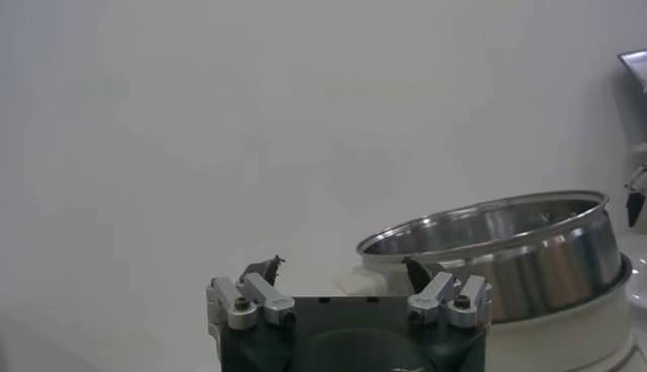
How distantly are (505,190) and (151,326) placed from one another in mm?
812

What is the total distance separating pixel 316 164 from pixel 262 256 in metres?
0.218

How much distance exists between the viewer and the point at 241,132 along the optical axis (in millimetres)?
668

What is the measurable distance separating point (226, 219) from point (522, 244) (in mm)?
522

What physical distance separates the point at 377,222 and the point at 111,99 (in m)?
0.576

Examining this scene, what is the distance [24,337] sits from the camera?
0.588 m

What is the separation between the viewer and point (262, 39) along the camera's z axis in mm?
680

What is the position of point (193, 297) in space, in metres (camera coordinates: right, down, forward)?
(-0.256, 0.214, 0.643)

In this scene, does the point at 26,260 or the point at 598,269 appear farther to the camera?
the point at 26,260

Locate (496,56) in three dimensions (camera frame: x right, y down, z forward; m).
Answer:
(0.408, -0.311, 0.784)

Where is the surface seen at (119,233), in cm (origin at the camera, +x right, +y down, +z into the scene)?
(-38.6, 8.6, 62.1)

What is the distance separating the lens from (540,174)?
797mm

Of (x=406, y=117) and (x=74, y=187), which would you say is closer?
(x=74, y=187)

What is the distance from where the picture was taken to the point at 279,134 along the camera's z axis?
0.682 metres

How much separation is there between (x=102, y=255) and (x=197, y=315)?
0.210 meters

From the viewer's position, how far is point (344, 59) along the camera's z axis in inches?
28.05

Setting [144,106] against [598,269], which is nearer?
[598,269]

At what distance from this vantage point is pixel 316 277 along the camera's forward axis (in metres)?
0.688

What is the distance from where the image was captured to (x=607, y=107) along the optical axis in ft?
2.775

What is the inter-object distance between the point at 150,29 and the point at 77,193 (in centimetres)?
33.8

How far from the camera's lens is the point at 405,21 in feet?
2.432
